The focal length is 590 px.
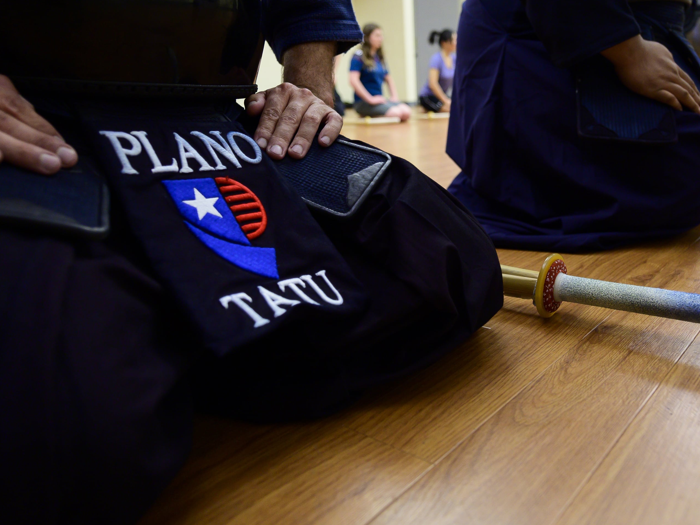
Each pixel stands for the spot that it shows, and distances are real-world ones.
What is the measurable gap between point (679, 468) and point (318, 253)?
0.42 meters

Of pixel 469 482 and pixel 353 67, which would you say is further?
pixel 353 67

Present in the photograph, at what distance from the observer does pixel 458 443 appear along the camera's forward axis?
614 millimetres

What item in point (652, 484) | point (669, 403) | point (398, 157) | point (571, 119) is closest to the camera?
point (652, 484)

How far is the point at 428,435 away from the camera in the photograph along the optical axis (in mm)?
633

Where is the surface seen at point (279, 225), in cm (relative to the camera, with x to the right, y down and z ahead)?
(-8, -4, 66)

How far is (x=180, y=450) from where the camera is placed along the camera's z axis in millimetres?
526

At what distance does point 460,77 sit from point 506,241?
46 centimetres

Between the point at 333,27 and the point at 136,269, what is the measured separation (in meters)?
0.57

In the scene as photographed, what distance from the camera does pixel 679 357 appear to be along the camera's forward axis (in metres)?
0.74

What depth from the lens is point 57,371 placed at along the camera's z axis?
1.49 ft

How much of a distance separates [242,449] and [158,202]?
0.27 m

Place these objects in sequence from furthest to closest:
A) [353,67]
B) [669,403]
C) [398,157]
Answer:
[353,67], [398,157], [669,403]

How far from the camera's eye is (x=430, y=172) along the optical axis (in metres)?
2.41

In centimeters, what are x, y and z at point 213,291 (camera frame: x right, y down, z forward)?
(-12, 3, 57)

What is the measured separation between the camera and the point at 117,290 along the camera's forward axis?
1.71 feet

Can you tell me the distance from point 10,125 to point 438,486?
0.51 meters

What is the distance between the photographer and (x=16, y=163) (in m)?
0.55

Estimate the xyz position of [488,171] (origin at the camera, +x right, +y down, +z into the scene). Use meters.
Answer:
(0.33, -0.22, 1.36)

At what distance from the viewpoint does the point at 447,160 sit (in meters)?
2.81

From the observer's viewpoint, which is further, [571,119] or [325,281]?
[571,119]

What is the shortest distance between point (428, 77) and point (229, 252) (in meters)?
8.39

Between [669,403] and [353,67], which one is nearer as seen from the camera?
[669,403]
